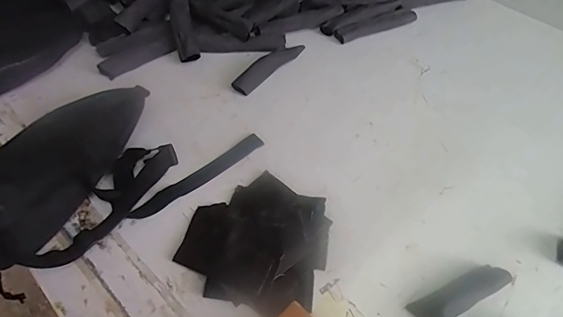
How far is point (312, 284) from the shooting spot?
1.422ft

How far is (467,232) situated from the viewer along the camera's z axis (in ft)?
1.549

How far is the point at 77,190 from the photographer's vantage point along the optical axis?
0.470 meters

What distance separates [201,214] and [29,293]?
1030 mm

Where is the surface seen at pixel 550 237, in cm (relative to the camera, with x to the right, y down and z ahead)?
(31.8, 9.3, 46.9)

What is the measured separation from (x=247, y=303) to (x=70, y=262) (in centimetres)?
20.7

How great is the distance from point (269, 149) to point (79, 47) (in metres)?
0.390

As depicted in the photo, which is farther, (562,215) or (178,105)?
(178,105)

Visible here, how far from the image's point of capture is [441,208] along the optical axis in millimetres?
493

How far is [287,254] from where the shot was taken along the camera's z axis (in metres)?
0.445

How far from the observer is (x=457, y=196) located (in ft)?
1.651

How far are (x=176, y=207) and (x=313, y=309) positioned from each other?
0.206 meters

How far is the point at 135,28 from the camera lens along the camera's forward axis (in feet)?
2.240

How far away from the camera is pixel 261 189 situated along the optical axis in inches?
19.55

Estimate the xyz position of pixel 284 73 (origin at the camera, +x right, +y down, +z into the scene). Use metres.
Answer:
(0.005, -0.137, 0.633)

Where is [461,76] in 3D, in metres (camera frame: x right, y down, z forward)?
(0.298, -0.135, 0.653)

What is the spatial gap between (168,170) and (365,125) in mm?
283

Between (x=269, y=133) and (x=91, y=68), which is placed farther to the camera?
(x=91, y=68)

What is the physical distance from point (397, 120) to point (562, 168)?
22.8 centimetres

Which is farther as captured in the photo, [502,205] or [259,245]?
[502,205]

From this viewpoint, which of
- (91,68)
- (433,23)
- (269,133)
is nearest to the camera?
(269,133)

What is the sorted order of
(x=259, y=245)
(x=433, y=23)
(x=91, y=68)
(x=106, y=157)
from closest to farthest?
(x=259, y=245)
(x=106, y=157)
(x=91, y=68)
(x=433, y=23)

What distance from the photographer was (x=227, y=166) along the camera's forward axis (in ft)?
1.738
